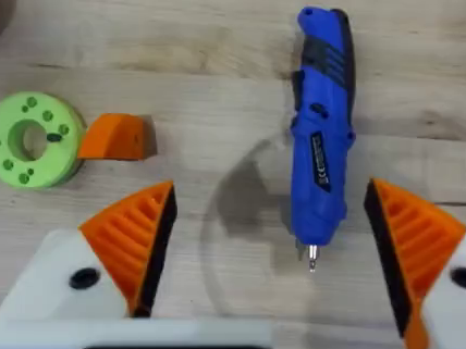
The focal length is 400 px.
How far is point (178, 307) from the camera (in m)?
0.38
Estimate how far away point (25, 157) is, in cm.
37.0
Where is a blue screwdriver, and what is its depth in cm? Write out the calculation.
Location: (323, 76)
Edges: (322, 246), (324, 10)
Size in pixels = sqrt((324 - 322)^2 + (246 - 10)^2) = 236 px
True size: about 19.8 cm
Distance from the camera = focal length * true size / size in pixels = 400 * 19.8 / 236 = 33.6 cm
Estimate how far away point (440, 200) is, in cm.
36.8
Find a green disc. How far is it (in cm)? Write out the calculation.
Location: (34, 112)
Edges: (25, 187), (38, 92)
Size in pixels = sqrt((38 - 25)^2 + (187 - 92)^2) = 96 px
True size: about 8.6 cm
Distance from the camera = focal length * true size / size in pixels = 400 * 8.6 / 96 = 35.8 cm
